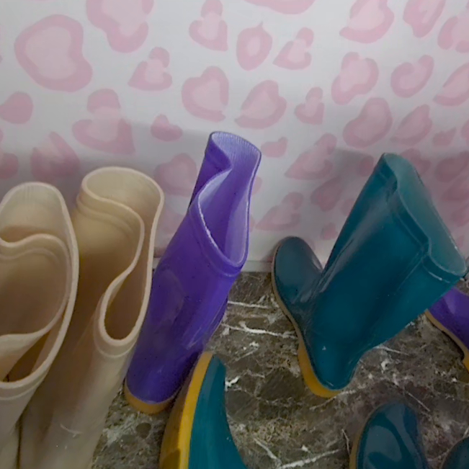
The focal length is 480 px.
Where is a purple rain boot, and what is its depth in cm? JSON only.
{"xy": [209, 247], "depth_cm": 34.2}
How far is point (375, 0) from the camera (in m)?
0.54
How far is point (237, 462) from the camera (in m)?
0.49
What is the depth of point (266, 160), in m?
0.65
